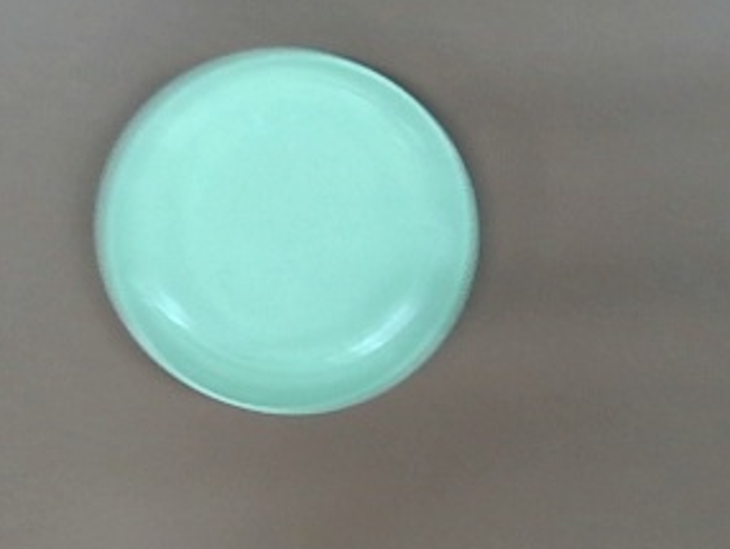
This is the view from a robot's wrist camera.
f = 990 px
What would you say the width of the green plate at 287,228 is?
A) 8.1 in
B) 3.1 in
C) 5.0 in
A
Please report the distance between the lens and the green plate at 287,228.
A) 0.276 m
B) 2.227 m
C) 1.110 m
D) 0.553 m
D
